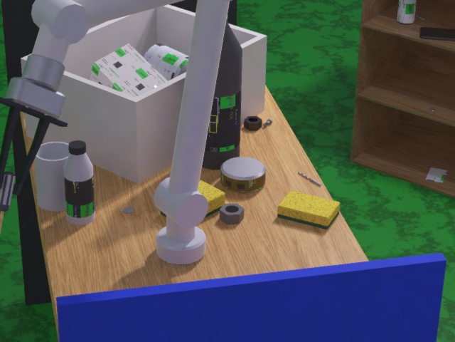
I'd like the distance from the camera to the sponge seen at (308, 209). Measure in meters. 2.14 m
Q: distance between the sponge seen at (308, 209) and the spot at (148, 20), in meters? 0.68 m
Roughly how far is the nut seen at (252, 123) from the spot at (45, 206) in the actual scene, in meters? 0.50 m
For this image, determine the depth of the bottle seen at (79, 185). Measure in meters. 2.09 m
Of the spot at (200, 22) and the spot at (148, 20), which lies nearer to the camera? The spot at (200, 22)
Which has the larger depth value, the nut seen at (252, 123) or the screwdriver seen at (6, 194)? The nut
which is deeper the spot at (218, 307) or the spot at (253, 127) The spot at (253, 127)
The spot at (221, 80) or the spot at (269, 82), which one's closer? The spot at (221, 80)
